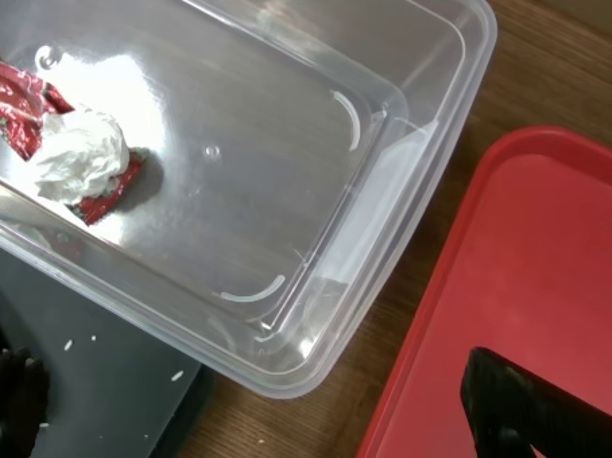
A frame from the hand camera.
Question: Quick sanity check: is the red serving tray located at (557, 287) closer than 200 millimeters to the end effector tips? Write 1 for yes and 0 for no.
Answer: 0

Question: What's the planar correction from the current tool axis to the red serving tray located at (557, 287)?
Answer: right: 189 millimeters, then down: 86 millimeters

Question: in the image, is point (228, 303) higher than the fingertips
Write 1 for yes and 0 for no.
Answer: 1

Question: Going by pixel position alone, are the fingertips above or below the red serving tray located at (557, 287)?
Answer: below

